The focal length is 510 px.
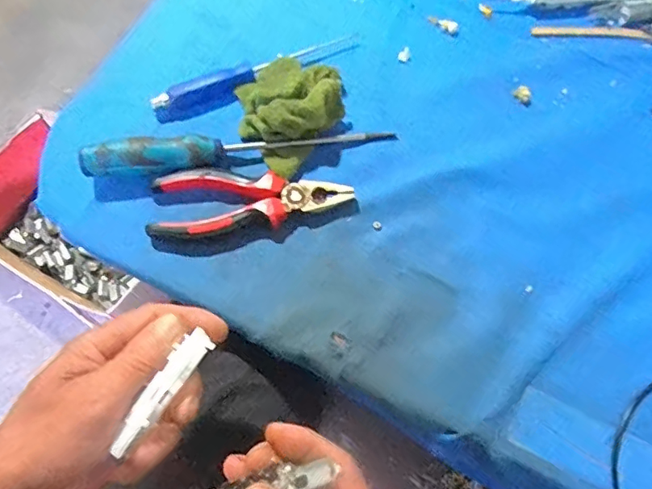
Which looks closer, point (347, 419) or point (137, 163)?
point (137, 163)

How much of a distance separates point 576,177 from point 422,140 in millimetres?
132

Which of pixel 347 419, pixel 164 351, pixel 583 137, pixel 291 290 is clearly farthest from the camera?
pixel 347 419

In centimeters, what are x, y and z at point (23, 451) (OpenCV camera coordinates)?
(-15.2, 10.4, 25.7)

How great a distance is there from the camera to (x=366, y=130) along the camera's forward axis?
1.434ft

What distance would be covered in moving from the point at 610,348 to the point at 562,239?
8.9cm

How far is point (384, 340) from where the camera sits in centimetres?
36.8

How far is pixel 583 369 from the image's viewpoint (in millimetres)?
365

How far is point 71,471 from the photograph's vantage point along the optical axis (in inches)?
10.53

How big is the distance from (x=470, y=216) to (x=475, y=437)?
16.7 cm

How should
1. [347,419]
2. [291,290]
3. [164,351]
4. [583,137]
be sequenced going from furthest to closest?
1. [347,419]
2. [583,137]
3. [291,290]
4. [164,351]

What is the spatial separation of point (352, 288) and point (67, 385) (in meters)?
0.198

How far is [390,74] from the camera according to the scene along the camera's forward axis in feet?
1.519

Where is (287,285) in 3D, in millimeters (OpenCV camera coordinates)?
(-29, 31, 388)

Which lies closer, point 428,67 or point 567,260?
point 567,260

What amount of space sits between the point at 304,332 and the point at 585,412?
0.203m

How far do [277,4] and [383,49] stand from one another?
11.3cm

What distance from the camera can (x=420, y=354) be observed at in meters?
0.363

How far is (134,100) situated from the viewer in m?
0.489

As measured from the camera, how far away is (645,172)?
1.407 feet

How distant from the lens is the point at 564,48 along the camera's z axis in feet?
1.543

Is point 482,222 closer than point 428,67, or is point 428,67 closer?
point 482,222

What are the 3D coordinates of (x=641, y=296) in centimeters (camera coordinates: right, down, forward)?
(23.8, 3.9, 38.5)
